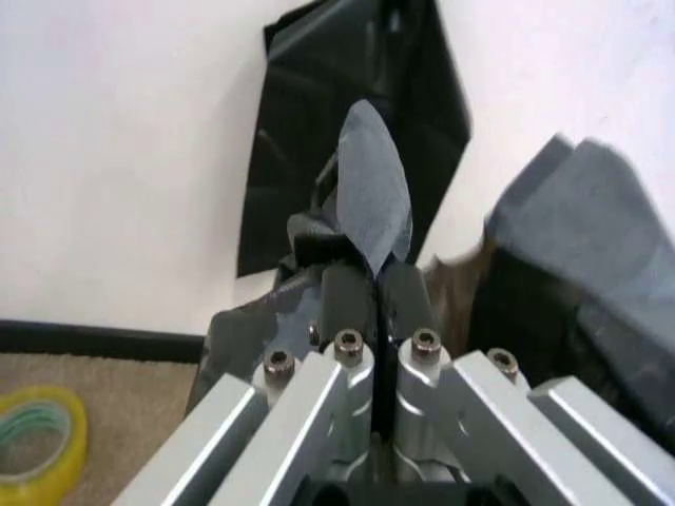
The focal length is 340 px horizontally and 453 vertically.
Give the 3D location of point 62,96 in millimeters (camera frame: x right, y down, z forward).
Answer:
(-313, -135, 386)

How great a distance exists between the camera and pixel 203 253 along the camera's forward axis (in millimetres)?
529

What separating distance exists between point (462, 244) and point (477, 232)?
0.032m

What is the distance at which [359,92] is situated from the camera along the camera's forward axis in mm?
436

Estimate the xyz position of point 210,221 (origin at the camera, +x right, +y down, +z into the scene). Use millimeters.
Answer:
(-187, -36, 507)

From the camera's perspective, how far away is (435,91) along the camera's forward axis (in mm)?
455

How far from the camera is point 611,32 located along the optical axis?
538 mm

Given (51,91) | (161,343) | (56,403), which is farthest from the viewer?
(161,343)

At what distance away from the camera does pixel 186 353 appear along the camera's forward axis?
606 mm

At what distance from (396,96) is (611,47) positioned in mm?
393

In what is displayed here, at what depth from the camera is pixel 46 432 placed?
1.525ft

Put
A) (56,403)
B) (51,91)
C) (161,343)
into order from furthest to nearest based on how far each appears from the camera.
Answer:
(161,343), (56,403), (51,91)

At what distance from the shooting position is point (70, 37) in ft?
1.192

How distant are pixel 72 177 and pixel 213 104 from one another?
0.631 ft

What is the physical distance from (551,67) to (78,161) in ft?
2.252

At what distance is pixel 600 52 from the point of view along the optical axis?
54.9 cm

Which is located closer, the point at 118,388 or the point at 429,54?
the point at 429,54

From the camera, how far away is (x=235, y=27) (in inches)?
15.79

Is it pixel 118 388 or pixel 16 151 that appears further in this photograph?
pixel 118 388

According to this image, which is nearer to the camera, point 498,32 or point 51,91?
point 51,91

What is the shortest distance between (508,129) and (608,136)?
0.234 m

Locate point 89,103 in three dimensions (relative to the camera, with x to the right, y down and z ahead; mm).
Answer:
(-290, -133, 396)

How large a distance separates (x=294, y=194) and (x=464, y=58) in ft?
0.940
